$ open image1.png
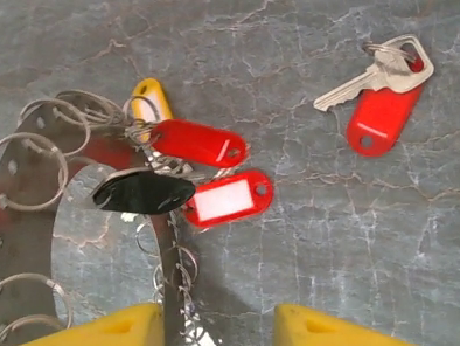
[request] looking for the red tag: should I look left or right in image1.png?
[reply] right
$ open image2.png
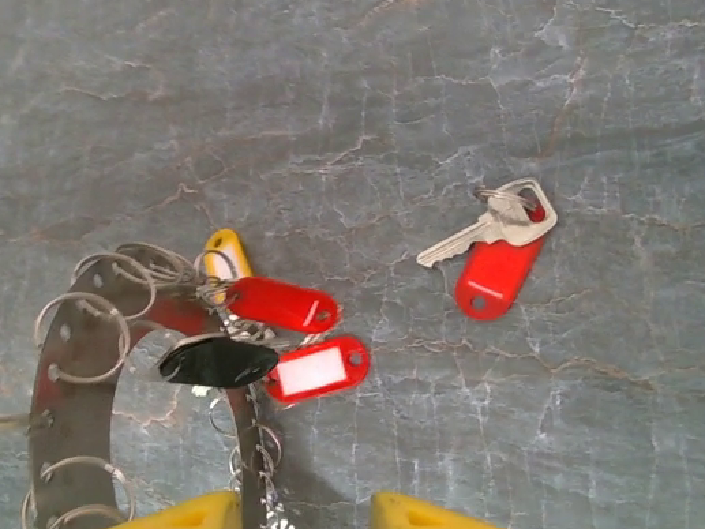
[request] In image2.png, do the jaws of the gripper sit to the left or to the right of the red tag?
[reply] left
